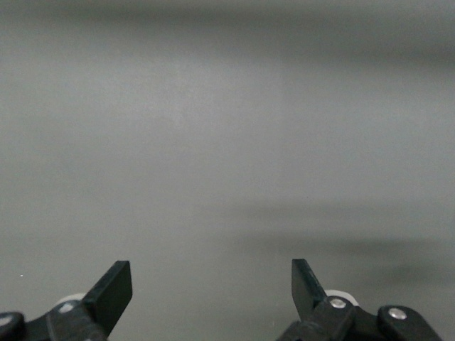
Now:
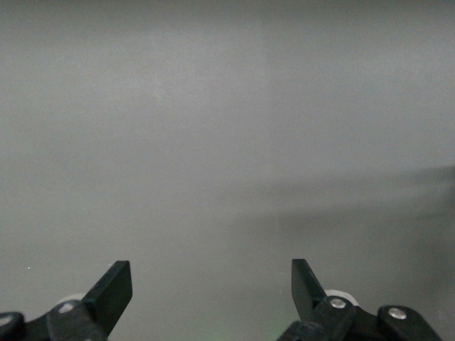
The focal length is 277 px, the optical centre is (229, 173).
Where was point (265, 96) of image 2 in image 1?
[278, 132]
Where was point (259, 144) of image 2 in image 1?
[267, 176]
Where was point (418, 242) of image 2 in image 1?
[412, 286]
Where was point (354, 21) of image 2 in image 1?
[367, 72]
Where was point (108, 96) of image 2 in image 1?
[127, 114]
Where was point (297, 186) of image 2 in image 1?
[300, 220]
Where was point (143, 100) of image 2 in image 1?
[161, 122]
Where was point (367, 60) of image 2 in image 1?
[376, 108]
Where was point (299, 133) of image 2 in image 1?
[307, 170]
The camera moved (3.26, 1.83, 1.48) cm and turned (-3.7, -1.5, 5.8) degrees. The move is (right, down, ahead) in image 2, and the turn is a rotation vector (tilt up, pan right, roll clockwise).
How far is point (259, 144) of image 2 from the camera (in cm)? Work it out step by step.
Same point in image 1: (267, 176)
Lens distortion: small
Corrected for the turn = (267, 176) rotated by (3.7, 1.5, -5.8) degrees = (274, 154)
Shift in x = 274 - 259 = 15 px
Pixels from centre = 274 - 229 = 45 px
Depth = (focal length * move right - pixels from centre * move ahead) / shift = (277 * 3.26 - 45 * 1.48) / 15 = (903.02 - 66.6) / 15 = 836.42 / 15 = 55.8 cm
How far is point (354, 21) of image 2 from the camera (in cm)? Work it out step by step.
Same point in image 1: (367, 72)
Lens distortion: small
Corrected for the turn = (367, 72) rotated by (3.7, 1.5, -5.8) degrees = (368, 35)
Shift in x = 368 - 354 = 14 px
Pixels from centre = 368 - 229 = 139 px
Depth = (focal length * move right - pixels from centre * move ahead) / shift = (277 * 3.26 - 139 * 1.48) / 14 = (903.02 - 205.72) / 14 = 697.3 / 14 = 49.8 cm
